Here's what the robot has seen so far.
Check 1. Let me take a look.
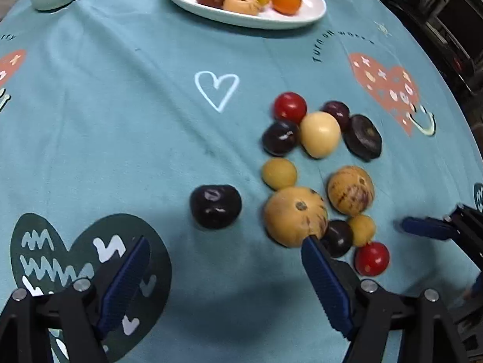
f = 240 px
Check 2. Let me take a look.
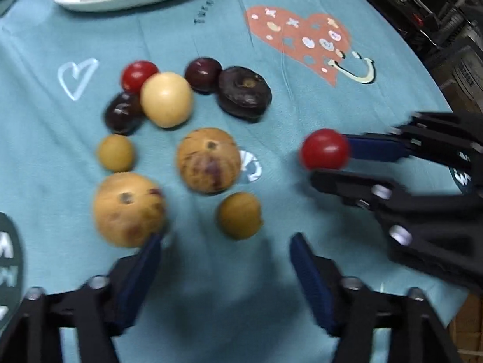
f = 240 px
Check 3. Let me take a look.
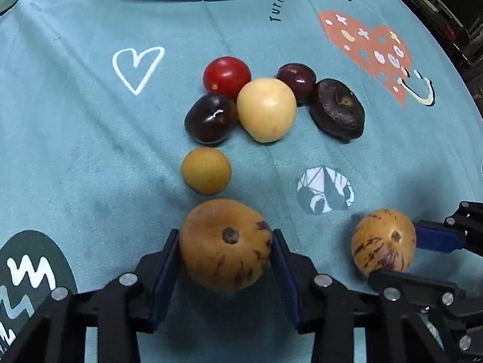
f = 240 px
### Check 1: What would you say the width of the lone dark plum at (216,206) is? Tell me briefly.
Maybe 1.3 in.

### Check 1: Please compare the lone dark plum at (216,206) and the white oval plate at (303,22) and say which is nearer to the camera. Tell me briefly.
The nearer one is the lone dark plum.

